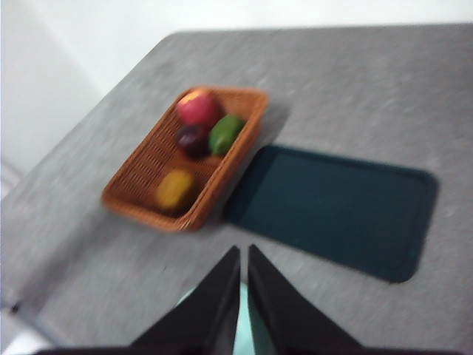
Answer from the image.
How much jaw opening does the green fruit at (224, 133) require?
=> 42 mm.
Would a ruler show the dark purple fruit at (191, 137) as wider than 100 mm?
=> No.
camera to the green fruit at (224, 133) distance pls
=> 535 mm.
